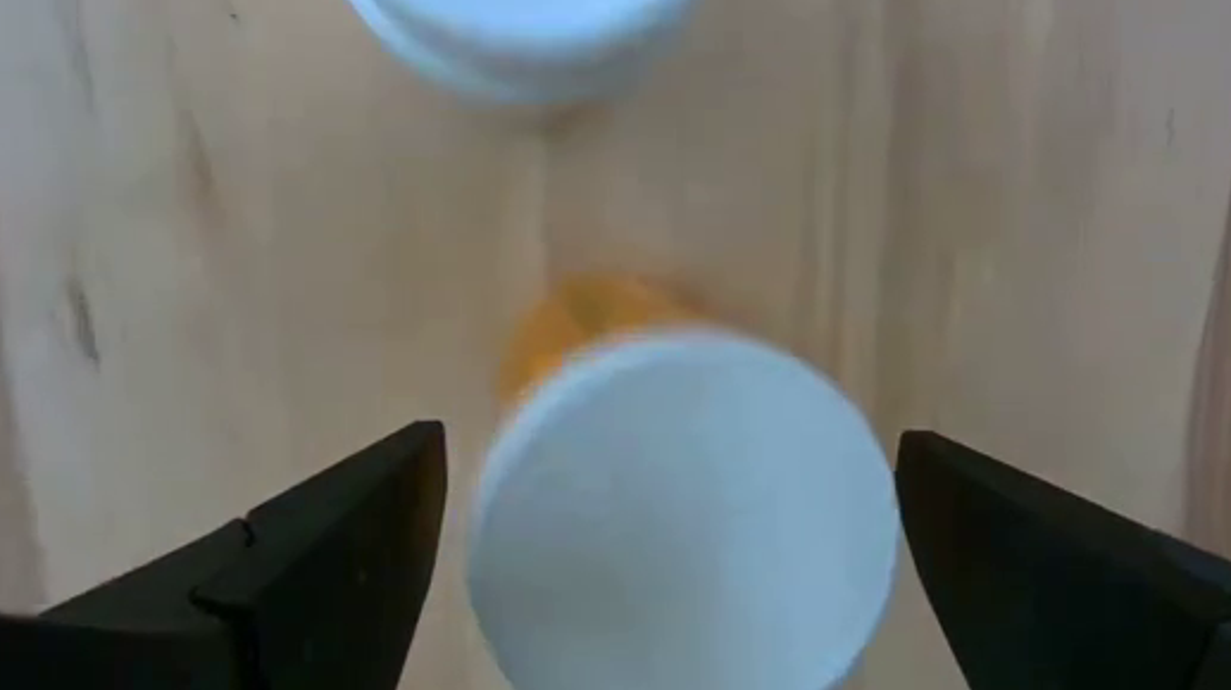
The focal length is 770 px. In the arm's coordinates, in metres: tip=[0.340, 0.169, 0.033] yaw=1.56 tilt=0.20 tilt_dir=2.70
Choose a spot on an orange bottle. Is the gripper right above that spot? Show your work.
Orange bottle: at (682, 529)
Spot straight below the gripper: (686, 469)
Gap right in the image ≈ -0.006 m
Gap up in the image ≈ 0.006 m (as if seen from straight overhead; perspective puts the point's pixel below the landing spot)
Image right, in the arm's axes = (cos(yaw), sin(yaw)) = (cos(1.56), sin(1.56)) = (0.011, 1.000)
Image up, in the arm's axes = (-sin(yaw), cos(yaw)) = (-1.000, 0.011)
Move = gap right × image right + gap up × image up = -0.006 × (0.011, 1.000) + 0.006 × (-1.000, 0.011) = (-0.006, -0.006) m
New position = tip + move = (0.340, 0.169) + (-0.006, -0.006) = (0.334, 0.163) m
Length of the move = √((-0.006)² + (-0.006)²) = 0.008 m
Lined up (within 0.02 m)? 0.008 < 0.02, so yes
